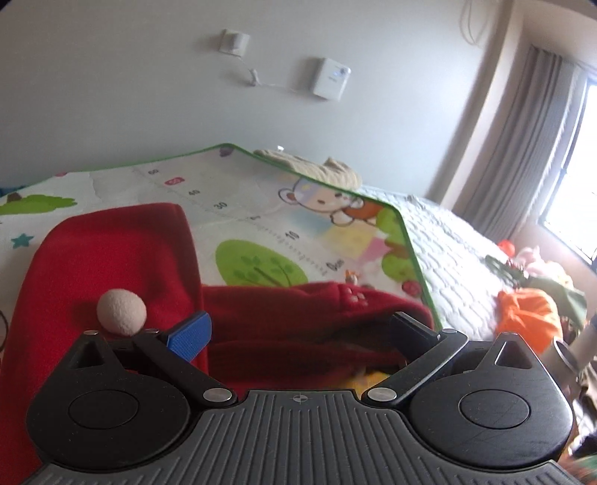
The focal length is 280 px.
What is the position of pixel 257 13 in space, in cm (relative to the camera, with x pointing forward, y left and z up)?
(67.4, 13.9, 78.3)

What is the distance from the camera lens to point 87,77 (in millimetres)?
539

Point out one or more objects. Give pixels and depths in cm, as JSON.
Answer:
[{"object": "colourful play mat", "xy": [261, 208], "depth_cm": 64.5}, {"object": "beige cloth", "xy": [317, 170], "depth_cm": 85.8}, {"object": "cream pom-pom", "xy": [121, 312], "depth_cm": 18.9}, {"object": "red fleece garment", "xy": [111, 261], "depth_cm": 25.6}, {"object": "quilted white bed", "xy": [455, 254], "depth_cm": 86.6}]

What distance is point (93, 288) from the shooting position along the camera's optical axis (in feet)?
0.725

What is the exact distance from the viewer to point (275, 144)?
1010 mm

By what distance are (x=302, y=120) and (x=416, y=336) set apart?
3.419 ft

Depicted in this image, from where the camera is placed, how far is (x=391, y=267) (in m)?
0.530

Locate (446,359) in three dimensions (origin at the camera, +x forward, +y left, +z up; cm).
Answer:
(7.6, -4.7, -3.5)

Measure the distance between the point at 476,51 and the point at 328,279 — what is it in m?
1.743

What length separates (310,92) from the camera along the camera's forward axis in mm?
942

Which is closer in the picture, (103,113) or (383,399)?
(383,399)

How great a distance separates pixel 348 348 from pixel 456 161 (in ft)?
5.643

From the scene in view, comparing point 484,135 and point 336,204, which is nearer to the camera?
point 336,204

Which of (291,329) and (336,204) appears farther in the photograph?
(336,204)

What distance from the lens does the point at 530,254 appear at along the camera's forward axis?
1312 mm

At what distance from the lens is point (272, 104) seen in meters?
0.910

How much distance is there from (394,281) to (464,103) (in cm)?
151.0

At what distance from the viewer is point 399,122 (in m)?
1.204
